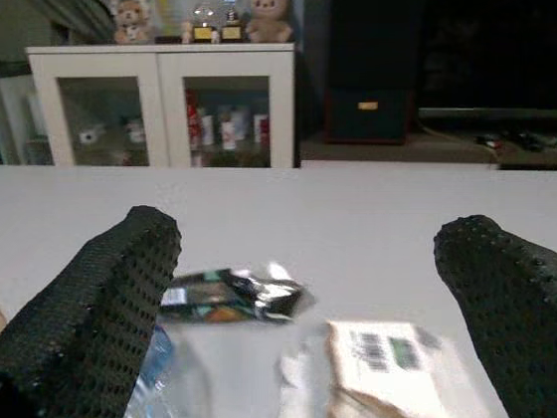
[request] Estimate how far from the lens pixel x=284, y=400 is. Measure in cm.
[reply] Its depth is about 22.8 centimeters.
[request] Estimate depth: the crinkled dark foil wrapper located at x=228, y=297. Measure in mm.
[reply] Its depth is about 292 millimeters.
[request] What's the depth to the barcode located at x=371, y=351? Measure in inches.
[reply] Roughly 9.3 inches.
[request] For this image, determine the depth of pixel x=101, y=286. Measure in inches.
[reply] Estimated at 2.5 inches.
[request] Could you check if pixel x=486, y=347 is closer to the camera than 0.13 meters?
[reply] Yes.
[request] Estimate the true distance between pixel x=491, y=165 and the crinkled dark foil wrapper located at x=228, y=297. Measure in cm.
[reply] roughly 95.0 centimeters
